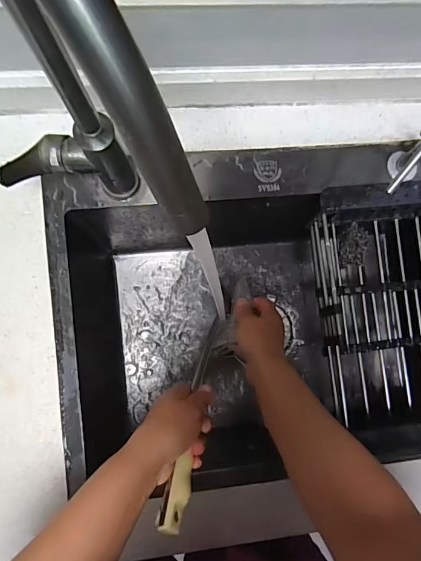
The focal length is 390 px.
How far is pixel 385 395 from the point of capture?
0.579m

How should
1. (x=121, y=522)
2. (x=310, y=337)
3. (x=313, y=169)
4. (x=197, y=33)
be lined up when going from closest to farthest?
(x=121, y=522) < (x=197, y=33) < (x=313, y=169) < (x=310, y=337)

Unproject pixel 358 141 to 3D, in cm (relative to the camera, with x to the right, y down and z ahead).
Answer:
(21.8, -19.6, 57.7)

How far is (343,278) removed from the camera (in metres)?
0.612

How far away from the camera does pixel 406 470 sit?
18.86 inches

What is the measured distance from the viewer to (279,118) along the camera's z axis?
1.883 feet

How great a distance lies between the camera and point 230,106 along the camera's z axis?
0.576 m

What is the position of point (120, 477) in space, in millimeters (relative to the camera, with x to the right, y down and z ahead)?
(-75, 171, 327)

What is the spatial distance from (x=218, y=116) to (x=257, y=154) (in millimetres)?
73

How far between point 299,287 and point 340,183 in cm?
23.7

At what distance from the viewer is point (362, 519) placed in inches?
11.90

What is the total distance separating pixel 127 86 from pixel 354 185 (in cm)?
46.8

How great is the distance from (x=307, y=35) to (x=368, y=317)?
39.3 cm

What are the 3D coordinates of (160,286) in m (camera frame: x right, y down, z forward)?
(-0.084, 0.018, 0.726)

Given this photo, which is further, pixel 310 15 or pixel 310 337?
pixel 310 337

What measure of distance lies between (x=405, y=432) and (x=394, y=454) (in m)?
0.034

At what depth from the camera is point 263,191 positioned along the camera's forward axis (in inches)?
21.65

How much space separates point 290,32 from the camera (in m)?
0.512

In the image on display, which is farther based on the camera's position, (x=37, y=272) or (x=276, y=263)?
(x=276, y=263)

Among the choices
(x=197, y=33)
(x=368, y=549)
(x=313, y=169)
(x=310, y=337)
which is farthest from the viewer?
(x=310, y=337)

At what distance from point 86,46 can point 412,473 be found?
22.26 inches

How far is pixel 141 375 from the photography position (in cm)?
69.1
